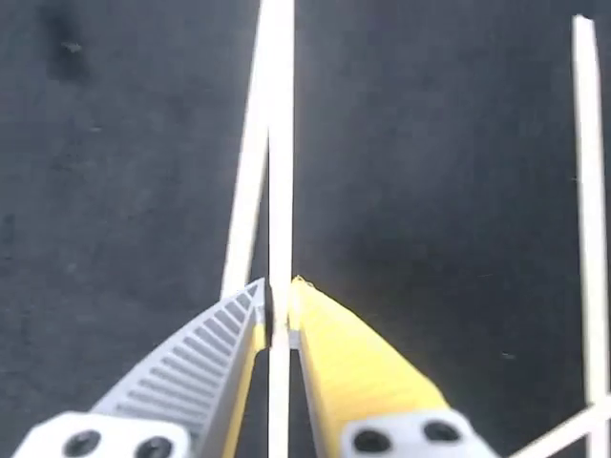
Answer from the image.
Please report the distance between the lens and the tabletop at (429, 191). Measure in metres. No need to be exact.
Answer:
0.17 m from the camera.
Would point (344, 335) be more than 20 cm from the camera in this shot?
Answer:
Nope.
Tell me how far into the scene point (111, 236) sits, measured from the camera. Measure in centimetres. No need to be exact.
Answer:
About 17 cm from the camera.
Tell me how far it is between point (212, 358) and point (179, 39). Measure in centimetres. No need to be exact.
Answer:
12 cm or so.
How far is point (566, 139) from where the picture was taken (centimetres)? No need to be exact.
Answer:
The camera is 17 cm from point (566, 139).
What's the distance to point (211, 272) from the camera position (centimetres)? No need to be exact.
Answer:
The camera is 17 cm from point (211, 272).
